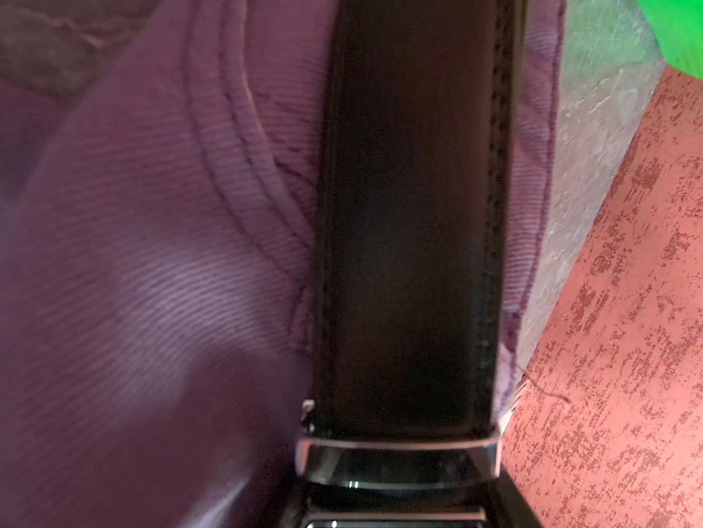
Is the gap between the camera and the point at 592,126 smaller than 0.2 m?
No
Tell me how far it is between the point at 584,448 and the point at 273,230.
Roughly 763 mm
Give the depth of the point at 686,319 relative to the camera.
Roughly 479 mm
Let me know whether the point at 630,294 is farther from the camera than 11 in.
Yes
